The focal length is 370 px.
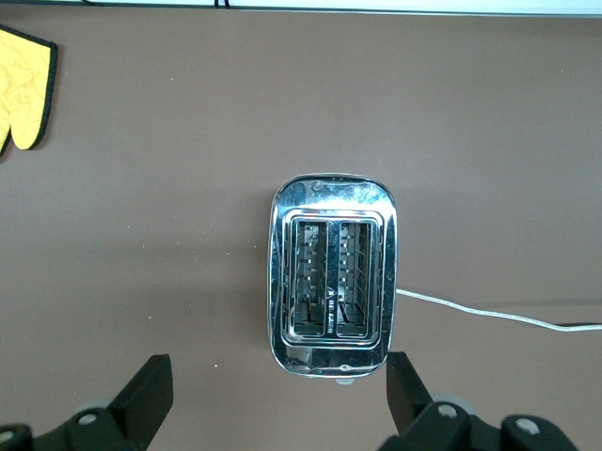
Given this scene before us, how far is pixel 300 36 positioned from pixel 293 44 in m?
0.017

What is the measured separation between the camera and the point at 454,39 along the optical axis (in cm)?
59.3

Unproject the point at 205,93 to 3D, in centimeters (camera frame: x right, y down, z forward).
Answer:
(-16.2, -22.1, 59.9)

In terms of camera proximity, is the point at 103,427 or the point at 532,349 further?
the point at 532,349

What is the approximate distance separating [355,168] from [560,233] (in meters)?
0.363

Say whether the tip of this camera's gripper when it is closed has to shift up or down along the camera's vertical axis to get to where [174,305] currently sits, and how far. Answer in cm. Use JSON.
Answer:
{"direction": "down", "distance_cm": 7.5}

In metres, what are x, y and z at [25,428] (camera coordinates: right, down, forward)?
(-0.076, 0.056, 0.100)

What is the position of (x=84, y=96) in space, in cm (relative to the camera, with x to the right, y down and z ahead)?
(-36.5, -21.8, 60.0)

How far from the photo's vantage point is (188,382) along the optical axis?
625 millimetres

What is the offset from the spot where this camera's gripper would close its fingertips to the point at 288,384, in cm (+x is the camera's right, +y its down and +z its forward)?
(-1.5, 21.2, 46.1)

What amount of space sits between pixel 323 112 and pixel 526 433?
56.3cm

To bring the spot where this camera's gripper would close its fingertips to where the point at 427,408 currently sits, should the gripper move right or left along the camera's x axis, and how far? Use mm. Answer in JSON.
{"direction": "right", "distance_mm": 48}

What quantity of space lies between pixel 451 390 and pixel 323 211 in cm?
42.8

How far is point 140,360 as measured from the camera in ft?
2.043

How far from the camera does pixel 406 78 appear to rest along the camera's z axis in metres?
0.596

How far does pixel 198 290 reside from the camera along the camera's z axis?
61.6 cm

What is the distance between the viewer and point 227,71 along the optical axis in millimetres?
597

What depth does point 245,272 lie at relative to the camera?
615 millimetres

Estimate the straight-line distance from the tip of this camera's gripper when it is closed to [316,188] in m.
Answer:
0.287

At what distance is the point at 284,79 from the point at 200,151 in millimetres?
183

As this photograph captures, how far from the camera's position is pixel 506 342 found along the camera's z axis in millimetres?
619

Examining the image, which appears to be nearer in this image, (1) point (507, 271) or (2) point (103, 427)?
(2) point (103, 427)

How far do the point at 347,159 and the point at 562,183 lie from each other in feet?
1.191

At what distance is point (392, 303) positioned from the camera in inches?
17.32
